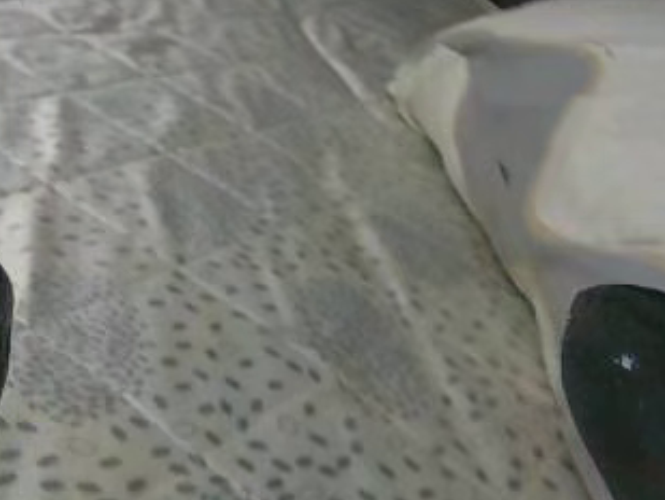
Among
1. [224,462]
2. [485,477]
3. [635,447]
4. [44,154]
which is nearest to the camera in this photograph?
[635,447]

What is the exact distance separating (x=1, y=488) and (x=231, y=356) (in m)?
0.133

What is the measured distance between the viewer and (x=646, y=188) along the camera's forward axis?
43.9cm

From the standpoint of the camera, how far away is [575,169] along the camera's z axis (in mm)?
483

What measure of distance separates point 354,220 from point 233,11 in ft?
1.312

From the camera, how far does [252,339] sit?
1.399 feet

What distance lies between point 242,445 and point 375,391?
8.7cm

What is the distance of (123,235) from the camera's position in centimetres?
46.8

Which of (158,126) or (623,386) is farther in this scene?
(158,126)

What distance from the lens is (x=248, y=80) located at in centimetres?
73.3

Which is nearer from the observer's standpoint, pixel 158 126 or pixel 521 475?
pixel 521 475

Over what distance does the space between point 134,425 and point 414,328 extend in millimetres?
188

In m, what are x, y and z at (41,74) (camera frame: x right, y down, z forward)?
(-0.210, -0.128, 0.617)

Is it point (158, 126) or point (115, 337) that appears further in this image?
point (158, 126)

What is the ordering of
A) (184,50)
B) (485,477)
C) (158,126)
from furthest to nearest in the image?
1. (184,50)
2. (158,126)
3. (485,477)

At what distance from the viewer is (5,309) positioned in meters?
0.097

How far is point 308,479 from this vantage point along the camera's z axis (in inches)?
14.05

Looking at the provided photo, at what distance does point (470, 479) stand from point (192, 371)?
0.429 feet

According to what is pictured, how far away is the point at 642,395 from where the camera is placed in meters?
0.090

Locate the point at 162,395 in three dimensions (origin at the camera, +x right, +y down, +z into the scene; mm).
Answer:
(-73, 62, 369)

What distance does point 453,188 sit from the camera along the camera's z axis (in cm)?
67.4

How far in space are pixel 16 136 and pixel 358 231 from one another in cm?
22.3

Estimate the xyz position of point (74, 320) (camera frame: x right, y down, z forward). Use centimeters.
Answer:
(-11.9, 3.2, 39.3)
